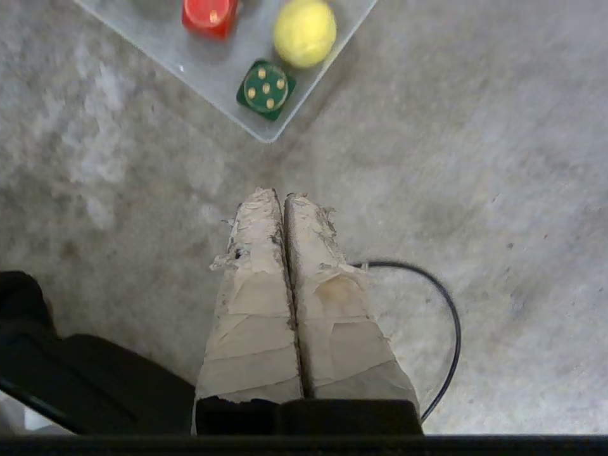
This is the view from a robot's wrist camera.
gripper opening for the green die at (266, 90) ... 2 inches
